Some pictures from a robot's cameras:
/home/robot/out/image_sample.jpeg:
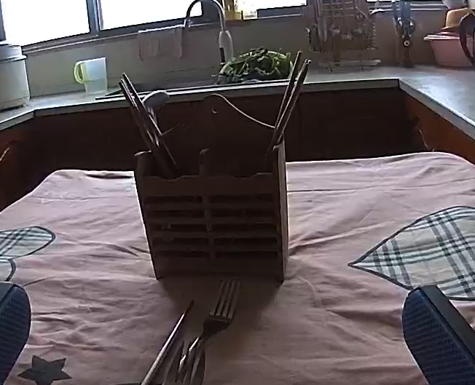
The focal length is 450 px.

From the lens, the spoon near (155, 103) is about 0.5 metres away.
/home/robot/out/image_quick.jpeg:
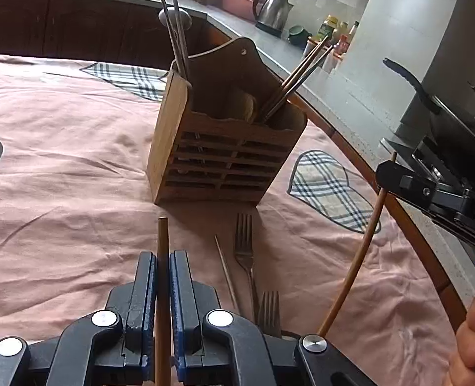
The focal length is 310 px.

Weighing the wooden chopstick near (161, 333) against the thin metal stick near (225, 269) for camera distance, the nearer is the wooden chopstick.
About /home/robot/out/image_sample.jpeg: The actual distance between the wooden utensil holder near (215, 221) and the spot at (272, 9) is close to 1.8 metres.
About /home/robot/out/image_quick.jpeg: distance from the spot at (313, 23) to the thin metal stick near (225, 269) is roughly 1.5 metres
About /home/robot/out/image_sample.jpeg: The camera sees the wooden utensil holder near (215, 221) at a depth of 0.4 metres.
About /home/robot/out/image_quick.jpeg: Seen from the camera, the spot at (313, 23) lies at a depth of 1.4 metres.
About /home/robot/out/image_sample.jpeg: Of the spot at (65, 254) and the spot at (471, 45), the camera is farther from the spot at (471, 45).
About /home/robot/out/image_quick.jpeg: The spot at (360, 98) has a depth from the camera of 1.0 metres.
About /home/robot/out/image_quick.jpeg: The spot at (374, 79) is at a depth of 0.9 metres.
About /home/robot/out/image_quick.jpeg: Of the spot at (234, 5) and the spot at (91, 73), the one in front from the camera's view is the spot at (91, 73).
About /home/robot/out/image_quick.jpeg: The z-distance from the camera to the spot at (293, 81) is 0.3 metres.
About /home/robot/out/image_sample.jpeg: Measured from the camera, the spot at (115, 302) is 0.4 metres away.
